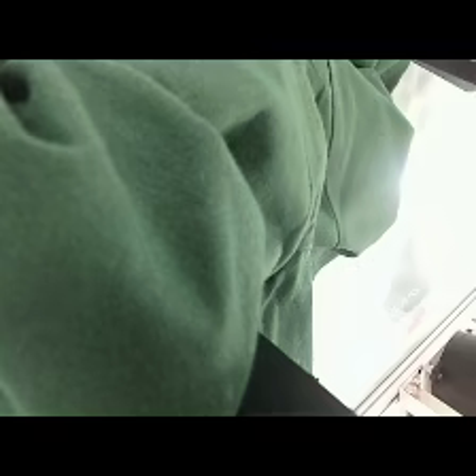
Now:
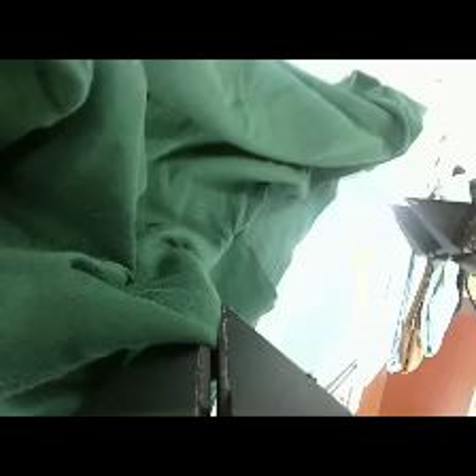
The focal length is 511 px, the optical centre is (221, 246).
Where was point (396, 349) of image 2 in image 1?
out of view
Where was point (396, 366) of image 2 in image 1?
out of view
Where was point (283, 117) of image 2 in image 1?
out of view
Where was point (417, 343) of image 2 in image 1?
out of view
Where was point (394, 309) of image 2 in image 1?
out of view
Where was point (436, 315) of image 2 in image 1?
out of view
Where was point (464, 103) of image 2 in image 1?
out of view
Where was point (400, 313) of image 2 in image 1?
out of view
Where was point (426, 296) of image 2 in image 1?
out of view
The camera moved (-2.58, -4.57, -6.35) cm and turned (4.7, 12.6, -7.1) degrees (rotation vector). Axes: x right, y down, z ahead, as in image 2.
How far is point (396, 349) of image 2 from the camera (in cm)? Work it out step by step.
In image 1: out of view, so can't triangulate
Depth ≈ 106.3 cm
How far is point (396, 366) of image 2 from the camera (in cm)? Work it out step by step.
In image 1: out of view, so can't triangulate
Depth ≈ 107.4 cm
